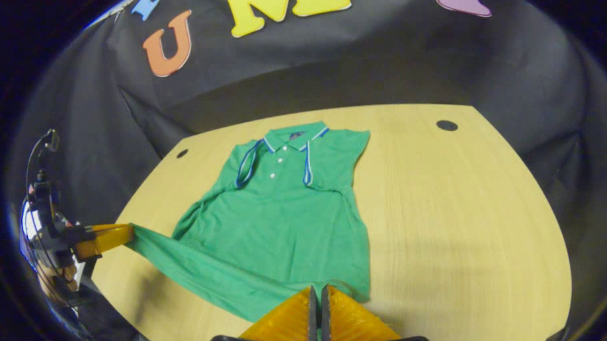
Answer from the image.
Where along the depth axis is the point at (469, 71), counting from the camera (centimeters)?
roughly 37.9 centimeters

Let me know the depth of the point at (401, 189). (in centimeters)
roughly 31.8 centimeters

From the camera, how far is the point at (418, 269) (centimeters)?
roughly 20.8 centimeters

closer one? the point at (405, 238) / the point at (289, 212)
the point at (405, 238)

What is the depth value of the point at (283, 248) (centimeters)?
roughly 28.9 centimeters

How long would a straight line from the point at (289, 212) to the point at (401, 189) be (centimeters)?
roughly 18.9 centimeters

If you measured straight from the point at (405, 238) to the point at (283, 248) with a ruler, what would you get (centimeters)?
roughly 17.5 centimeters

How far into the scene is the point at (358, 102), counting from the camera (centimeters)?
roughly 59.4 centimeters

